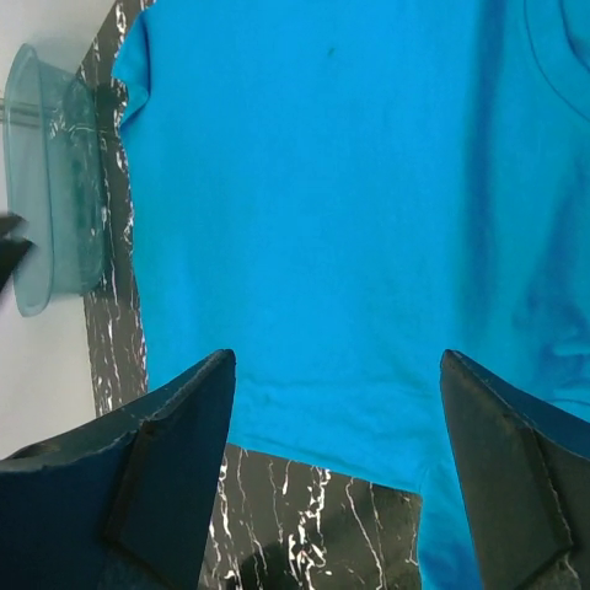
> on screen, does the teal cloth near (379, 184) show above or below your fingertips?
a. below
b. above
b. above
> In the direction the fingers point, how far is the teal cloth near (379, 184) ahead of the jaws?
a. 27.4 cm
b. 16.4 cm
b. 16.4 cm
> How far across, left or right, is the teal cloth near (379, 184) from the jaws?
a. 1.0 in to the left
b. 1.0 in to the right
b. 1.0 in to the right
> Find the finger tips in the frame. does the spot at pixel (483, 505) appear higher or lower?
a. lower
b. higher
a. lower
